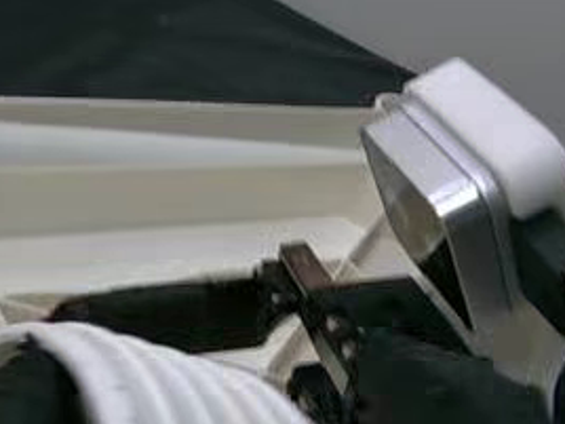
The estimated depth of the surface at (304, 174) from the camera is 43 centimetres.
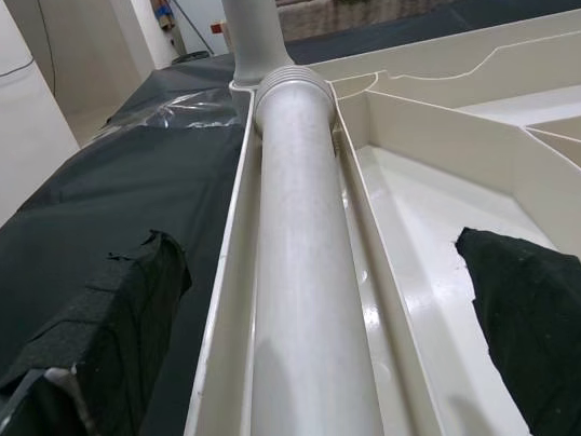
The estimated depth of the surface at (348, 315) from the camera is 13 centimetres.
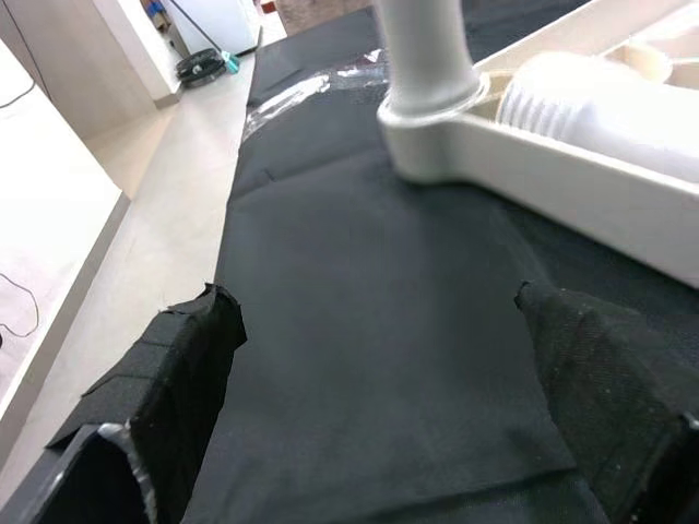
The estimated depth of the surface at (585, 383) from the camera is 8 centimetres.
